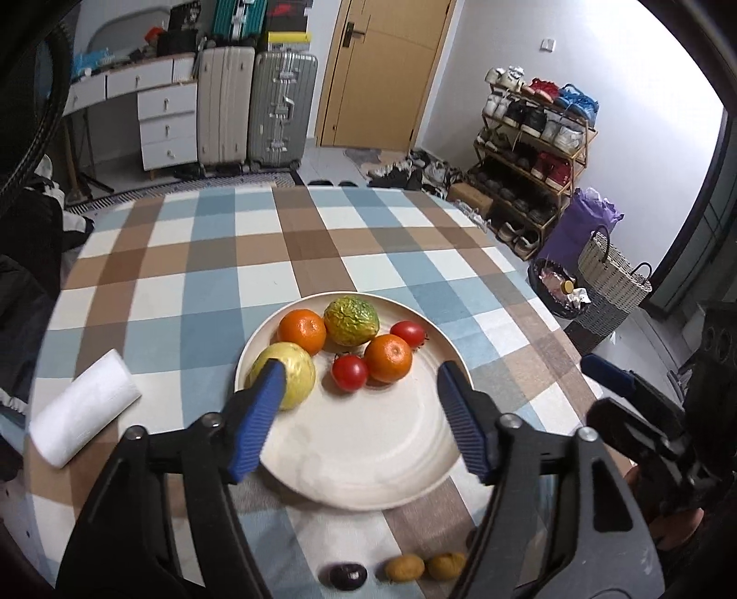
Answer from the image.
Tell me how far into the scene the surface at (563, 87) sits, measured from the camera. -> approx. 108.2 centimeters
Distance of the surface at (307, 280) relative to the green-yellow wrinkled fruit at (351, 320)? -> approx. 12.6 centimeters
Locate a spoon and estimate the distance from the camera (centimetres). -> not in frame
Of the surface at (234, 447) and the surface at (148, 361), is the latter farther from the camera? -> yes
